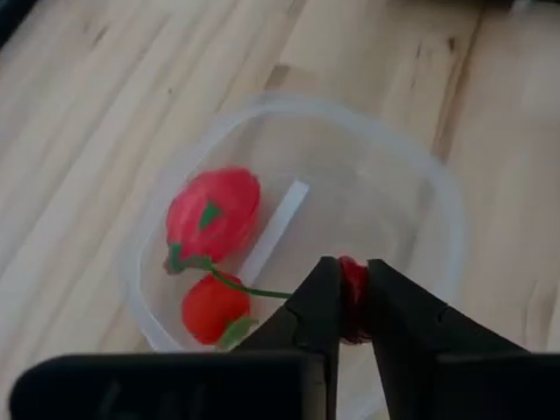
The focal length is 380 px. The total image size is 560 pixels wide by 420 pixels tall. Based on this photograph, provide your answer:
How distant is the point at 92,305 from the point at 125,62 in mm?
206

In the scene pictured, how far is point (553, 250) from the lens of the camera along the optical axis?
0.723 ft

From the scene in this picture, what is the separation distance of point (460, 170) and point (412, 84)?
0.08 metres

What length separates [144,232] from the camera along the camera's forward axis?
27.8 cm

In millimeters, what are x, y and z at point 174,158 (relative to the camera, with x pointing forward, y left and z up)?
(296, 79, 39)

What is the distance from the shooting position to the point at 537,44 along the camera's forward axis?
10.70 inches

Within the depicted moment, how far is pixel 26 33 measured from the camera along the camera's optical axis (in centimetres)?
37.3

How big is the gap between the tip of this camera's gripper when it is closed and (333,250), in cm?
14.1

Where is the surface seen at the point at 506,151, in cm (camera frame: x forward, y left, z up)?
(24.8, -15.8, 4.1)

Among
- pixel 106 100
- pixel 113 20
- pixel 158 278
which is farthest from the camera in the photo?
pixel 113 20

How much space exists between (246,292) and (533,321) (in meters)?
0.17

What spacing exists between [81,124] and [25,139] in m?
0.05

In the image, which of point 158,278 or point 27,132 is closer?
point 158,278

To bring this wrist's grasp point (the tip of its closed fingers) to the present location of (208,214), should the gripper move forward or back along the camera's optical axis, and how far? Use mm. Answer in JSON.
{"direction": "forward", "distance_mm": 110}

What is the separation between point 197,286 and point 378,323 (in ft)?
0.50

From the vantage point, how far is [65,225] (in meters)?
0.29

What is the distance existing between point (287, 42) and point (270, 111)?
0.223 feet

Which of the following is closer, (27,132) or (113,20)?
(27,132)

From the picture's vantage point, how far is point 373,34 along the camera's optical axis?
30.2 cm

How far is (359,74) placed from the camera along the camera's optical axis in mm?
291

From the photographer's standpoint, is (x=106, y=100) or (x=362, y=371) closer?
(x=362, y=371)

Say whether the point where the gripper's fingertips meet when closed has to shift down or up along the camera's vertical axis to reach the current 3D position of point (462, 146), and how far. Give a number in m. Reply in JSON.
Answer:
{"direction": "up", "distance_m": 0.065}

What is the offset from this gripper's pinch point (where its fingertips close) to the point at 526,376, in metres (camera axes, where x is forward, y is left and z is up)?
(-0.073, -0.003, 0.003)

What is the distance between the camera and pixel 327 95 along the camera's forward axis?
0.952 feet

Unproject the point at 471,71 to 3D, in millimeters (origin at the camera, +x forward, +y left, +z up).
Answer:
(275, -147, 106)

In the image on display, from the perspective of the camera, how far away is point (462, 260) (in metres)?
0.23

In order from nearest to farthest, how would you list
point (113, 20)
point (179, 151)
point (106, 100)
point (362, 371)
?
1. point (362, 371)
2. point (179, 151)
3. point (106, 100)
4. point (113, 20)
